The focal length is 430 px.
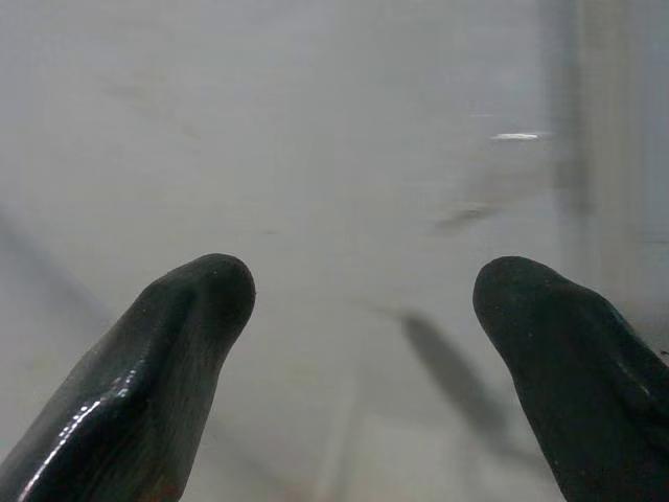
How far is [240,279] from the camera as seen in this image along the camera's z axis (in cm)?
9.5

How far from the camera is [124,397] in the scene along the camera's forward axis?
0.057m

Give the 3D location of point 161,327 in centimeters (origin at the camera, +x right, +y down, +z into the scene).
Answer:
(-2.7, 1.2, 6.6)

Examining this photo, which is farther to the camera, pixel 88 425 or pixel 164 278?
pixel 164 278

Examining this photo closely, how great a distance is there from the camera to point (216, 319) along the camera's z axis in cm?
8.5

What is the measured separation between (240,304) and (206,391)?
21mm

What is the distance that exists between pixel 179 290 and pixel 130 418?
24 millimetres

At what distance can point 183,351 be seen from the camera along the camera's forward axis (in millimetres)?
68

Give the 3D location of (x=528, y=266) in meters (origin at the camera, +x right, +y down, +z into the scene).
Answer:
(0.041, 0.004, 0.092)

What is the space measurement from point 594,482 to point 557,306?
28 millimetres

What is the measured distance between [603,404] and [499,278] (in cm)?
3.5

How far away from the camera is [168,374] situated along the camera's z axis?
0.063m

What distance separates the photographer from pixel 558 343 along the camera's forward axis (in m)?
0.073

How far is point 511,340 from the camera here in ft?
0.289

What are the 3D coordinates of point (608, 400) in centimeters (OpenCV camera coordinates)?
(4.0, 2.2, 6.2)

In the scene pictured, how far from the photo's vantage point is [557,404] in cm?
7.5

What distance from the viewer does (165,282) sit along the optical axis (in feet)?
0.256

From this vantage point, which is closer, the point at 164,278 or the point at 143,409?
the point at 143,409
